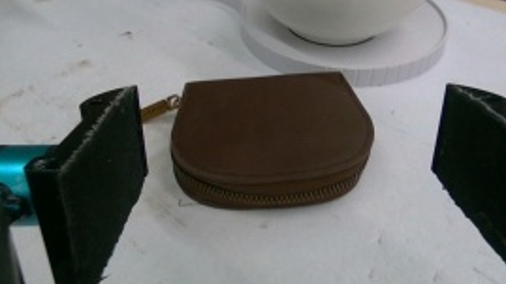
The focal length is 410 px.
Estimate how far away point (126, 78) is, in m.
0.299
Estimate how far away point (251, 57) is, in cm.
31.6
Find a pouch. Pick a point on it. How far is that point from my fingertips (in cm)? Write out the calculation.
Where the fingertips would meet: at (289, 156), depth ≈ 11.2 cm
Pouch: at (273, 134), depth ≈ 21.0 cm
Ahead = object depth - fingertip depth = 21.0 - 11.2 = 9.8 cm
Right of the fingertips ≈ 0.0 cm
Down from the fingertips ≈ -0.6 cm
Distance = √(ahead² + right² + down²) = √(9.8² + 0.0² + (-0.6)²) = 9.8 cm
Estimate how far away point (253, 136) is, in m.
0.209
